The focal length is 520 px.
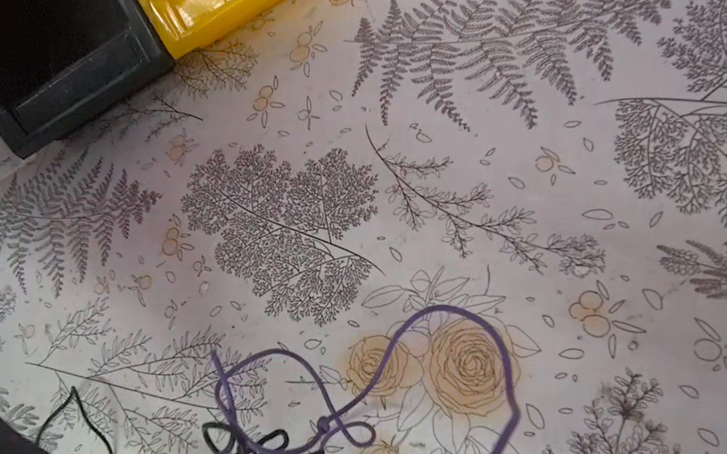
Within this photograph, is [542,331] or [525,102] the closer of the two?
[542,331]

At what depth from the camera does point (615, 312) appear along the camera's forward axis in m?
0.218

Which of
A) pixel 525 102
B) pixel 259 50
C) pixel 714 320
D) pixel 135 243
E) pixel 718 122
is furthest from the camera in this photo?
pixel 259 50

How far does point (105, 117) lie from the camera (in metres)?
0.355

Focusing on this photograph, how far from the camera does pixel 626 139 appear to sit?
0.244 metres

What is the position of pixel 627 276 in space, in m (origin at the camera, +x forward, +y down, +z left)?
(0.222, 0.020, -0.105)

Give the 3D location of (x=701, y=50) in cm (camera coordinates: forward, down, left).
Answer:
(25.0, -7.0, -14.6)

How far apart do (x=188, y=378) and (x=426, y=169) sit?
0.518 ft

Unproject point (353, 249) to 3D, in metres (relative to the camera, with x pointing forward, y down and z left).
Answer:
(0.262, 0.011, 0.006)

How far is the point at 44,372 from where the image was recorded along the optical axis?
289 millimetres

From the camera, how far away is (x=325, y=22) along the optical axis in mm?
324

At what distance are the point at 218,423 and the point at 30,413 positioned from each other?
0.422ft

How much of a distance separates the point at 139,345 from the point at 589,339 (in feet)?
0.736

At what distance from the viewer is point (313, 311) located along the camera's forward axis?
0.835 feet

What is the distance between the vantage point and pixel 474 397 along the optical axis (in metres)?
0.219

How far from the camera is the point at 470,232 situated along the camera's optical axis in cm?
24.8

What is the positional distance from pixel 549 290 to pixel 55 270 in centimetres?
29.0

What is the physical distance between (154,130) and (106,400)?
0.162 metres

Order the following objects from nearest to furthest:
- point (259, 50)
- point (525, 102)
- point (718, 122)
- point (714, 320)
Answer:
point (714, 320), point (718, 122), point (525, 102), point (259, 50)

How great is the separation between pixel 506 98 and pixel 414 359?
0.128 metres

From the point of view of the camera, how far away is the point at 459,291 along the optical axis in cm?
23.8

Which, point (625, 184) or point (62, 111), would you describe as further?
point (62, 111)
